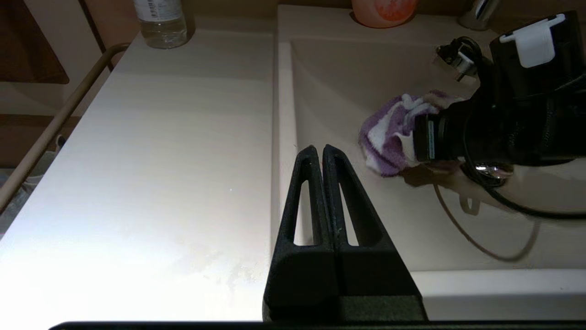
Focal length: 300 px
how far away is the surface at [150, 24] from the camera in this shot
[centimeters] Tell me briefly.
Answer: Roughly 42.1cm from the viewpoint.
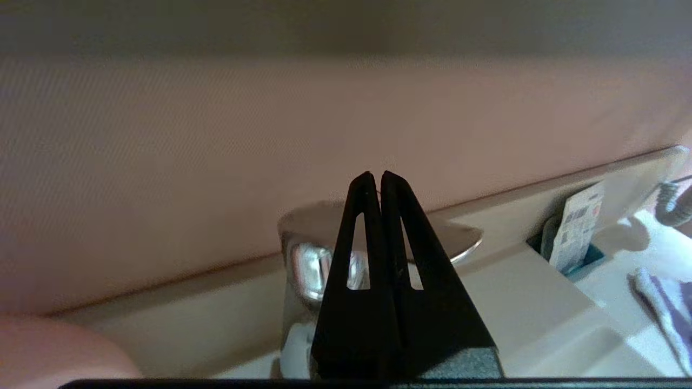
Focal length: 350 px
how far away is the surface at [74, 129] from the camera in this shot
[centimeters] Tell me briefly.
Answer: Roughly 14.9cm from the viewpoint.
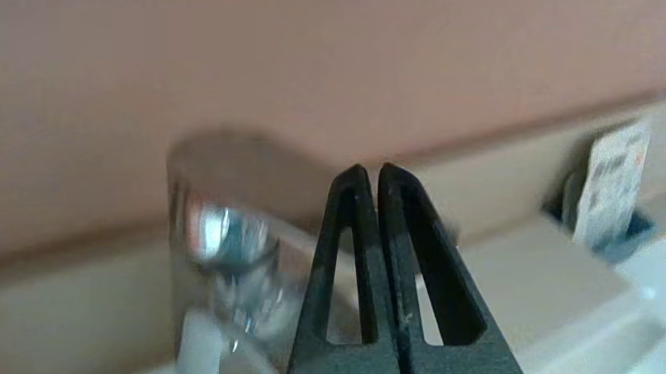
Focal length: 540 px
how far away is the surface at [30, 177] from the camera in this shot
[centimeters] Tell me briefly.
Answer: Roughly 21.9cm from the viewpoint.
